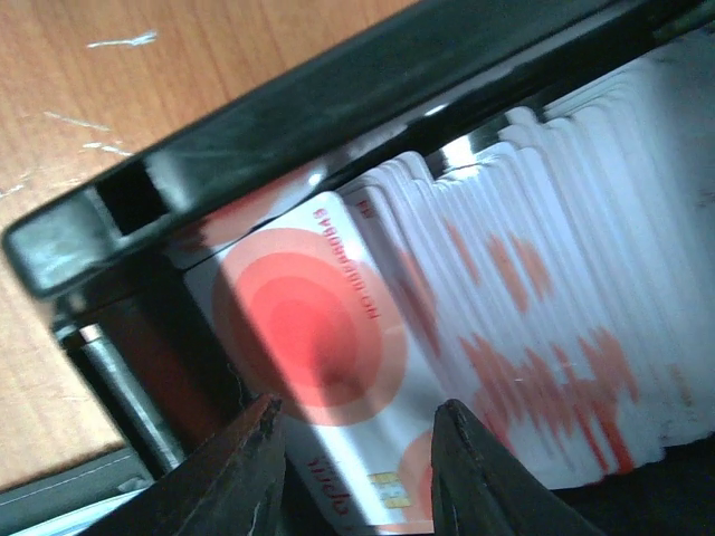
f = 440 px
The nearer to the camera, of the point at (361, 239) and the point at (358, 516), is the point at (361, 239).
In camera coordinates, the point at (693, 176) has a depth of 3.8 inches.
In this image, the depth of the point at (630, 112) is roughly 3.7 inches.
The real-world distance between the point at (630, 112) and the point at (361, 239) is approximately 2.6 inches.
